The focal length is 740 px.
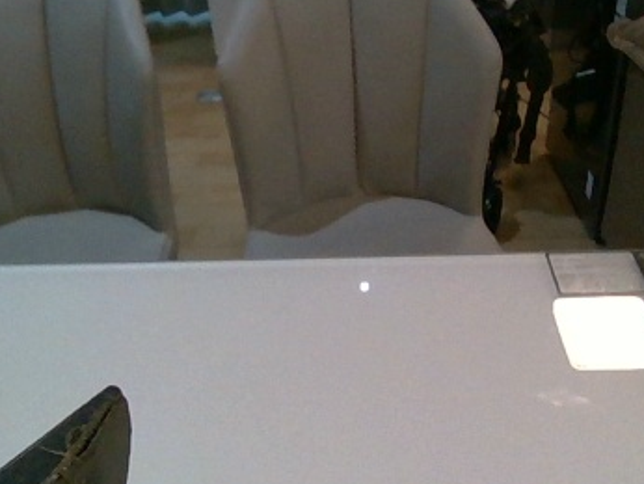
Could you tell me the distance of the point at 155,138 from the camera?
125.9cm

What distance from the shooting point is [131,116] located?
4.021 ft

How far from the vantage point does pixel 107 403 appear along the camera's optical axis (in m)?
0.096

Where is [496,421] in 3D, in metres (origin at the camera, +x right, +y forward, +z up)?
(0.142, 0.593, -0.146)

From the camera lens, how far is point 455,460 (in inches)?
22.13

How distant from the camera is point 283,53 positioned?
116.1 cm

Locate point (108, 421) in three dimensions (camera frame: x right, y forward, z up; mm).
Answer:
(-26, 94, -22)

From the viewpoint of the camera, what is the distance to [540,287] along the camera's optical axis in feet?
2.441

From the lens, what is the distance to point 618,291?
728 millimetres

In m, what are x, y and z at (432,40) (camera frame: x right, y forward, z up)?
(0.172, 1.145, 0.313)

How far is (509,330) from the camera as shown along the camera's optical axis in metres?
0.688

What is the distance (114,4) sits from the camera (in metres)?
1.166
